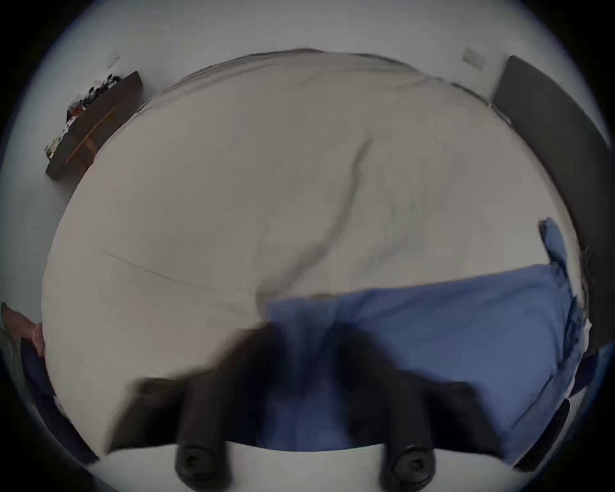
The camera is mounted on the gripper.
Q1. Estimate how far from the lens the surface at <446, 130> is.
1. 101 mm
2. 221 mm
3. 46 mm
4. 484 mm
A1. 2

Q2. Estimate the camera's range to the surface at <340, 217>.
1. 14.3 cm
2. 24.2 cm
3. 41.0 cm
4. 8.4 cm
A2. 1

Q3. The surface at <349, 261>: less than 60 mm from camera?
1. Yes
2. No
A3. 2

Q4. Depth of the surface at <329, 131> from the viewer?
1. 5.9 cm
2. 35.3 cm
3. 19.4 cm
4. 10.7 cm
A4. 3

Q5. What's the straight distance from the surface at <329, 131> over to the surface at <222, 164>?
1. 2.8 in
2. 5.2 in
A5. 2

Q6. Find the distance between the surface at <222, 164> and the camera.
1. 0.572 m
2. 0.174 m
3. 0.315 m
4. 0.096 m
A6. 2

